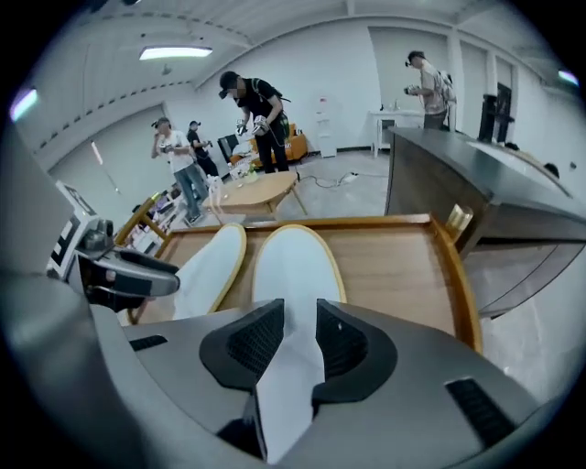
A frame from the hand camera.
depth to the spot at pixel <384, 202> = 3.9 ft.
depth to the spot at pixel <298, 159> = 8.8 ft.
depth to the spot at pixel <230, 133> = 9.4 ft.
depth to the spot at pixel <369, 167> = 5.9 ft.
